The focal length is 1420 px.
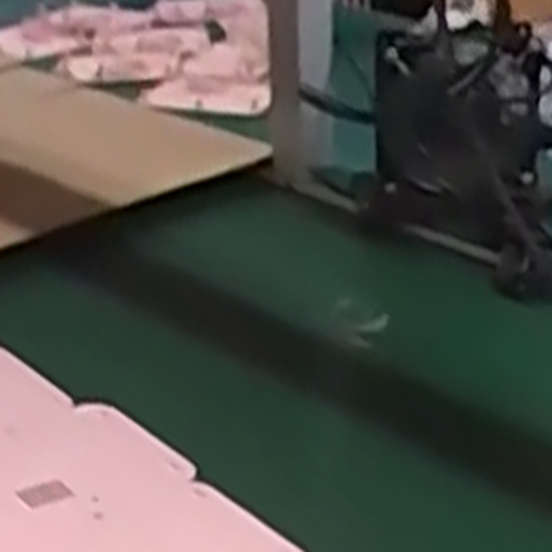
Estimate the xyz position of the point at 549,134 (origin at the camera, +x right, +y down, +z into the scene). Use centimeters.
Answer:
(22.5, -11.5, 118.9)

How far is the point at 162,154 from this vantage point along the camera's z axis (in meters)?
1.305

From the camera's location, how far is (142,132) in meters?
1.308

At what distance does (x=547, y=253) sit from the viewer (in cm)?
98.1

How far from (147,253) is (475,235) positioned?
10.06 inches

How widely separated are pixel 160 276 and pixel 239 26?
0.581m

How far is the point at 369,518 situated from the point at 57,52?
0.617 meters

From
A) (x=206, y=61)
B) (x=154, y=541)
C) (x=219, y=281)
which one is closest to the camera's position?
(x=154, y=541)

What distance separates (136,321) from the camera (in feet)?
3.341

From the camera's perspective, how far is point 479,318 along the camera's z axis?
110.1cm

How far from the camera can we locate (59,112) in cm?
130.7

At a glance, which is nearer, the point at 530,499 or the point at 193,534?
the point at 193,534

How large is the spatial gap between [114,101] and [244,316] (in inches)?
13.59

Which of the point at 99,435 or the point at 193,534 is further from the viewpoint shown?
the point at 99,435

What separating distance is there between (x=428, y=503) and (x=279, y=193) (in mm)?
281

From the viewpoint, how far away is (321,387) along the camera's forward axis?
3.646 feet

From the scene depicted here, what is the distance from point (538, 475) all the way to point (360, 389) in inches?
6.50

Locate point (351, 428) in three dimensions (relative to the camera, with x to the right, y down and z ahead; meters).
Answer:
(0.060, 0.121, 1.121)

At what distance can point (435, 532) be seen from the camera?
45.16 inches

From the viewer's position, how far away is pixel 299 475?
1116mm

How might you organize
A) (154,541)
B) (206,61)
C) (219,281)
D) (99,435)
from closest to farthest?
1. (154,541)
2. (99,435)
3. (219,281)
4. (206,61)

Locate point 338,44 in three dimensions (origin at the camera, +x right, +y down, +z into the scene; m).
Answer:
(0.049, -0.180, 1.139)

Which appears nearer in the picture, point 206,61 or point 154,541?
point 154,541
